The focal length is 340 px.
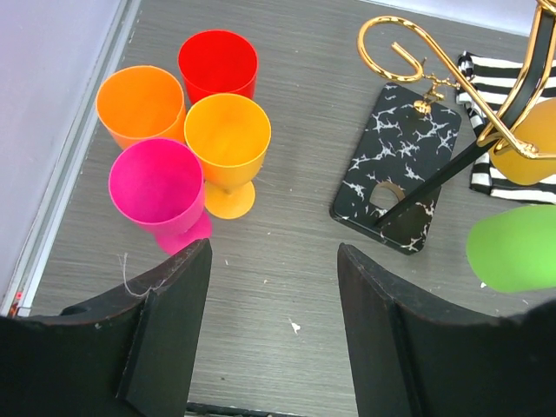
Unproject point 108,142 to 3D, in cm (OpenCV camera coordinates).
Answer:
(-24.4, -9.6, 48.5)

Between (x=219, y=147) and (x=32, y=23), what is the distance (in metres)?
0.28

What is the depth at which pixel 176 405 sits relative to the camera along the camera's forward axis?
10.2 cm

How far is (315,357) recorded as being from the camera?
42.4cm

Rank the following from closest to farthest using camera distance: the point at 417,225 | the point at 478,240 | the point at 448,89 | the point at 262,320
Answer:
the point at 478,240 → the point at 262,320 → the point at 417,225 → the point at 448,89

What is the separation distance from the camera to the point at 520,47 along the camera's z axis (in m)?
0.65

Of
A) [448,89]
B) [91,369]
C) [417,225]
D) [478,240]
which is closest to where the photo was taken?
[91,369]

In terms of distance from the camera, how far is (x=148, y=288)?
0.09 meters

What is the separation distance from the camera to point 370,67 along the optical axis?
0.687 ft

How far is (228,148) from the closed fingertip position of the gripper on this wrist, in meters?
0.28

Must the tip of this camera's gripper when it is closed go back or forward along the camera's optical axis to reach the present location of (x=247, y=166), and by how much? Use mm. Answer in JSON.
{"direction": "forward", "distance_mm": 173}

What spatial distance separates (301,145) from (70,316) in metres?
0.48

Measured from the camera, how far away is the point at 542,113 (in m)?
0.36

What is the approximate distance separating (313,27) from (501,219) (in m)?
0.46

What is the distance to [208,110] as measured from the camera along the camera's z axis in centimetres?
34.9

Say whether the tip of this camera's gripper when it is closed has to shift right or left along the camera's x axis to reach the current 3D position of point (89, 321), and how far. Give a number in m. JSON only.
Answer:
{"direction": "left", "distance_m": 0.030}

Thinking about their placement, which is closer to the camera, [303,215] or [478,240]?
[478,240]

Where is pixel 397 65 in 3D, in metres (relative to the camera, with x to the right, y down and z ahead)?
(0.211, -0.256, 0.600)

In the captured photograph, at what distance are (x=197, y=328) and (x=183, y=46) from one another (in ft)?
1.05

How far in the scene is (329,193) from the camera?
0.50m

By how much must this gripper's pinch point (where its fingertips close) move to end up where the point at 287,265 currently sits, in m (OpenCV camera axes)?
(0.015, 0.058, 0.309)

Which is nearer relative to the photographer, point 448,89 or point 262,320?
point 262,320

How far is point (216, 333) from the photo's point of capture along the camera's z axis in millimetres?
420

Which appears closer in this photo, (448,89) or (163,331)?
(163,331)

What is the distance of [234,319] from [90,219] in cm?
23.1

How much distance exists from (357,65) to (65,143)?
1.617 ft

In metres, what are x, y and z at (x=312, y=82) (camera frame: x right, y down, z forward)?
(0.056, -0.211, 0.564)
